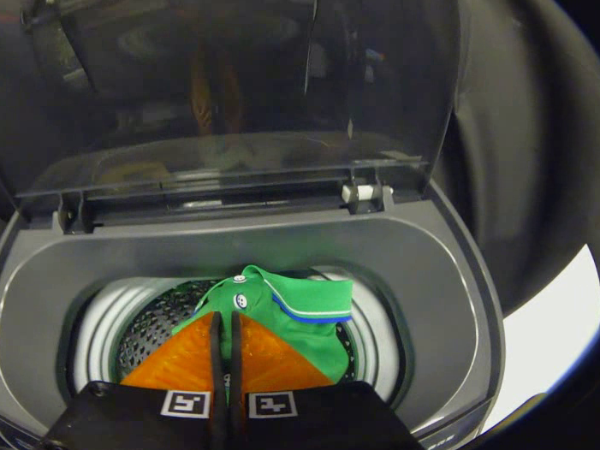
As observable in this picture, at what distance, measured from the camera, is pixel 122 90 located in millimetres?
124

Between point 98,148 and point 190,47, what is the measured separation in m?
0.102

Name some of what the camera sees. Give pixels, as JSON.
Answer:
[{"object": "green polo shirt", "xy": [298, 310]}, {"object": "grey washing machine", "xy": [430, 272]}]

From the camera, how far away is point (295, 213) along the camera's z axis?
201 mm

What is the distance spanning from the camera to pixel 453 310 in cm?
16.2

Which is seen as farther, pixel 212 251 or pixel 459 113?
pixel 459 113

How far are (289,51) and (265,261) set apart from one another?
172 mm

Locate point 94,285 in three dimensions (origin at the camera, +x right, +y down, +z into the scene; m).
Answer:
(-0.178, 0.067, 0.196)

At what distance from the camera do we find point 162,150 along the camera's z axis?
0.542ft

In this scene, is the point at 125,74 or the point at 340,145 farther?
the point at 340,145

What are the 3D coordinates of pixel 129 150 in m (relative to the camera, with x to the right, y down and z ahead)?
(-0.114, -0.058, 0.158)

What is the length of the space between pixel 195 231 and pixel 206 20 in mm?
155

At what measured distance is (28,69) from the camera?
83 mm

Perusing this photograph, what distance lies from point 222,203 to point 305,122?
0.089 metres

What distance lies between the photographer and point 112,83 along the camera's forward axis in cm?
11.8

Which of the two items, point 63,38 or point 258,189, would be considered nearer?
point 63,38

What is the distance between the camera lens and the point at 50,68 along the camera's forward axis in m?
0.091

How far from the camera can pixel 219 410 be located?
0.209 feet
